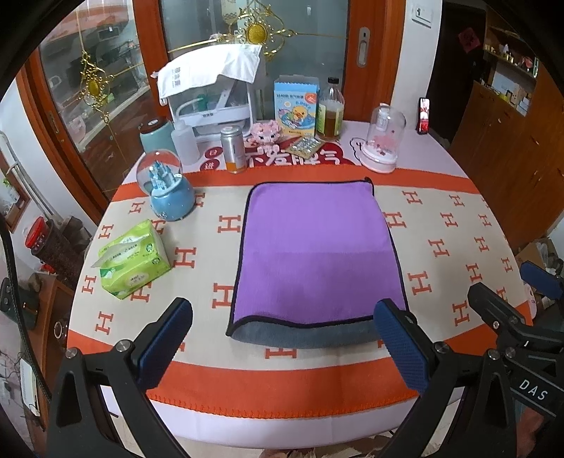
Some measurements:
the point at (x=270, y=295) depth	334 millimetres
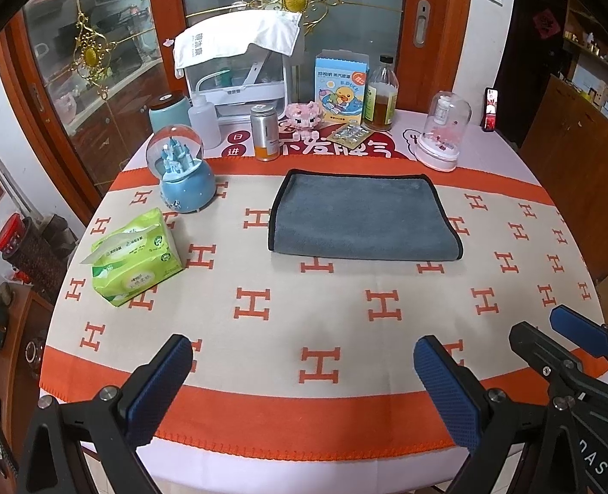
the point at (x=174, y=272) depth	357 millimetres
